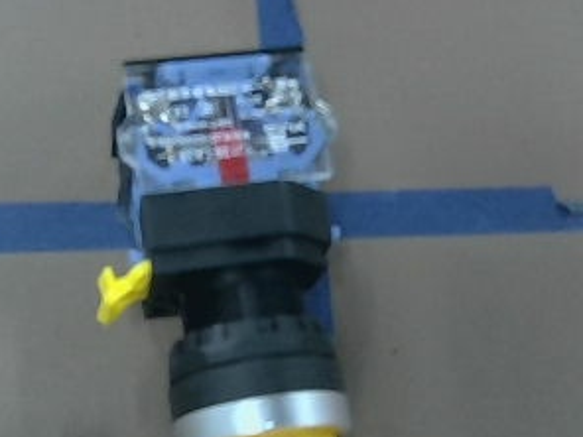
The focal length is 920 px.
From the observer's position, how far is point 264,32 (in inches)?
7.69

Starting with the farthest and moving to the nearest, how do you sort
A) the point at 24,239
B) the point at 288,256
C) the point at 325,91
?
the point at 325,91
the point at 24,239
the point at 288,256

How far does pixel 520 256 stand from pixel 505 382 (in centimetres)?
2.6

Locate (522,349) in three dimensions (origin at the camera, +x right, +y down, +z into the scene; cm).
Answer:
(4.5, 2.6, 18.5)

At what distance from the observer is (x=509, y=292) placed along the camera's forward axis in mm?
188

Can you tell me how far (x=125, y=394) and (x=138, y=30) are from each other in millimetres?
75

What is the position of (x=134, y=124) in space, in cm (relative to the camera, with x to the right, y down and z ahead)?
(-2.6, -1.5, 15.2)

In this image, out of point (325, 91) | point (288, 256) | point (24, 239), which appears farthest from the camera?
point (325, 91)

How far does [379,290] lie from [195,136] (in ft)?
0.172

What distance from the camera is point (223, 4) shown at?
19.6 cm

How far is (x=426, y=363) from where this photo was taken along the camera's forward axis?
180 mm

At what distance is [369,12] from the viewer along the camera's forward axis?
0.663 feet

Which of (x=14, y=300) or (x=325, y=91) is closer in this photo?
(x=14, y=300)

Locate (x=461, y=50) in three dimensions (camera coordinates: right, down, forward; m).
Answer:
(0.036, -0.035, 0.203)

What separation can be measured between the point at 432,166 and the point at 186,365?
0.074 m

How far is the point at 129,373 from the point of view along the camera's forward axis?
0.167 meters

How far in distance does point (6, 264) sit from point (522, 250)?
102 mm

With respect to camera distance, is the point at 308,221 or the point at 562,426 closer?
the point at 308,221

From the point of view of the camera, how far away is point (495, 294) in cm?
18.7

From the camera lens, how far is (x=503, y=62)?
0.204 meters

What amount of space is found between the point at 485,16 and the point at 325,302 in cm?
7.4

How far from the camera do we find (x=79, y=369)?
166 millimetres

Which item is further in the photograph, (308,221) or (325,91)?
(325,91)
